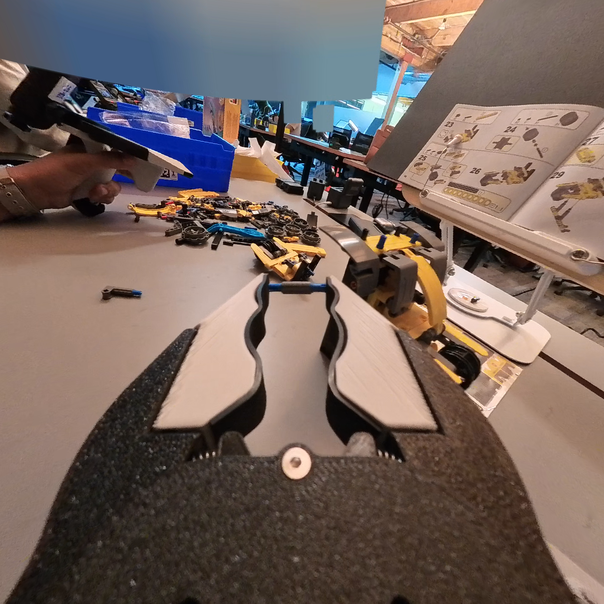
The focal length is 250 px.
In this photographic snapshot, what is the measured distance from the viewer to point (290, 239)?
1.541ft

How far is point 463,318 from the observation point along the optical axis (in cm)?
37.7

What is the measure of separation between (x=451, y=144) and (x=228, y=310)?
1.400 ft

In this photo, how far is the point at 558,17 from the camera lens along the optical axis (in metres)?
0.307

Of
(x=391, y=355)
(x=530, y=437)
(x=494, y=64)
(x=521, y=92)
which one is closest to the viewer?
(x=391, y=355)

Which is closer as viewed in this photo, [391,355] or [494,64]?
[391,355]

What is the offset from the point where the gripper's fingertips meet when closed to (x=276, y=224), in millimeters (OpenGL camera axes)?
(-52, 143, -361)

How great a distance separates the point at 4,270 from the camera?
0.251m

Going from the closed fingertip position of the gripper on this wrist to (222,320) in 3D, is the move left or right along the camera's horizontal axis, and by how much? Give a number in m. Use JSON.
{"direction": "left", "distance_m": 0.031}

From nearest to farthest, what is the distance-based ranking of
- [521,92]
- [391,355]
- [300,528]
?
1. [300,528]
2. [391,355]
3. [521,92]

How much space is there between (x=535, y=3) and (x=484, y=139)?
188 mm

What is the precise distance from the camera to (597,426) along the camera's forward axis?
0.261 m

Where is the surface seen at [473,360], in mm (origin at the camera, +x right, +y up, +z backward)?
(123, -43, -183)

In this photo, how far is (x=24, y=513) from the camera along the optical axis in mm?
124

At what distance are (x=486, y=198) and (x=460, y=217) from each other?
0.032 meters

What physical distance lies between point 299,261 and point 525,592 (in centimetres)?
34.2

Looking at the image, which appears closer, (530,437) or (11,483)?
(11,483)

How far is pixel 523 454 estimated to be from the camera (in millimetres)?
214

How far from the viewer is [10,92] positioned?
566 millimetres

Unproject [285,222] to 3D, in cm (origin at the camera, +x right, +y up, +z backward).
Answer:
(-3.3, 16.1, -51.5)

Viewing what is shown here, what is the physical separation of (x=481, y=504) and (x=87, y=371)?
0.782 ft

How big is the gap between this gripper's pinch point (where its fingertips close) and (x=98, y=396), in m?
0.163

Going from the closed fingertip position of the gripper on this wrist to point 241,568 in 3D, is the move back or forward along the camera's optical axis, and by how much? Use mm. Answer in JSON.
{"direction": "back", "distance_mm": 113}

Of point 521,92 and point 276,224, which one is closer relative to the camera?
point 521,92

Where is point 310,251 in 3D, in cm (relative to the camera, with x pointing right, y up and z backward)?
(1.4, 8.7, -43.8)

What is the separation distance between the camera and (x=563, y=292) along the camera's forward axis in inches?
115.90

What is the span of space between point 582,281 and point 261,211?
0.482m
